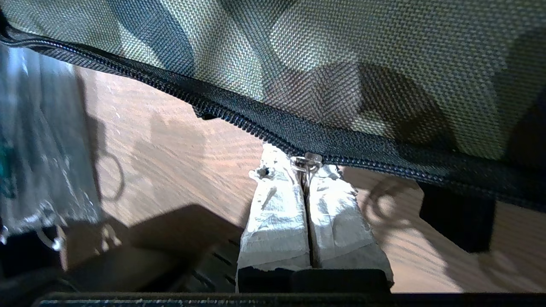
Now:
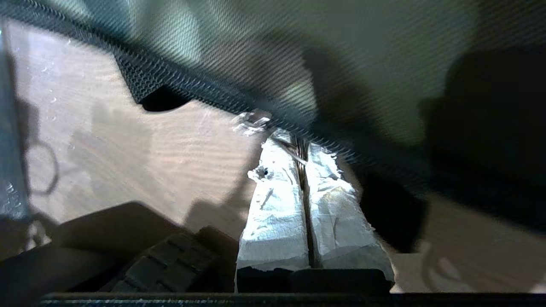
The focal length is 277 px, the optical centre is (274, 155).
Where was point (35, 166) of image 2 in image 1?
[104, 176]
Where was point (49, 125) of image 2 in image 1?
[113, 138]
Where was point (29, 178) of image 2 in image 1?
[99, 186]
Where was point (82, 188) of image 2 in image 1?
[144, 194]
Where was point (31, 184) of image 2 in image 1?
[101, 192]
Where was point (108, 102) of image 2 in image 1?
[163, 113]
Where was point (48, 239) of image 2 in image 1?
[119, 241]
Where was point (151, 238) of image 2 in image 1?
[209, 237]
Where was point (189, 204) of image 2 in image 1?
[242, 205]
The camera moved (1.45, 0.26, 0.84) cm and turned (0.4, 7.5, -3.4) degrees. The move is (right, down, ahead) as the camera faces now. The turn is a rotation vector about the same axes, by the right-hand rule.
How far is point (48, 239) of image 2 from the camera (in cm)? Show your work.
In image 1: (119, 241)
Lens distortion: small
With the camera's turn undone = (119, 241) rotated by (-0.4, -7.5, 3.4) degrees = (61, 240)
Disparity in x = 61 − 48 = 13 px
Pixels from centre = 61 − 274 = -213 px
Depth = (focal length × move right − pixels from centre × move ahead) / disparity = (277 × 1.45 − (-213) × 0.84) / 13 = (401.65 − (-178.92)) / 13 = 580.57 / 13 = 44.7 cm
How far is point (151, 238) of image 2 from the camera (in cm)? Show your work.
In image 1: (209, 237)
Lens distortion: small
With the camera's turn undone = (209, 237) rotated by (-0.4, -7.5, 3.4) degrees = (164, 237)
Disparity in x = 164 − 151 = 13 px
Pixels from centre = 164 − 274 = -110 px
Depth = (focal length × move right − pixels from centre × move ahead) / disparity = (277 × 1.45 − (-110) × 0.84) / 13 = (401.65 − (-92.4)) / 13 = 494.05 / 13 = 38.0 cm
